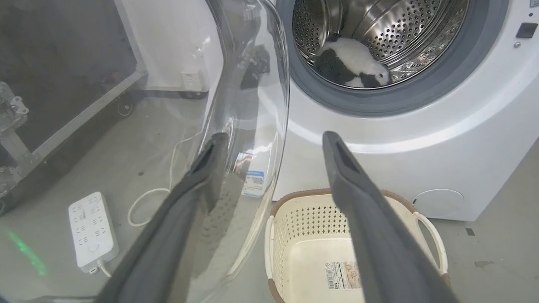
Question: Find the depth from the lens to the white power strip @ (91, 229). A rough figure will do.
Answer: about 25 inches

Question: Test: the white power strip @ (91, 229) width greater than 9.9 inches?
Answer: no

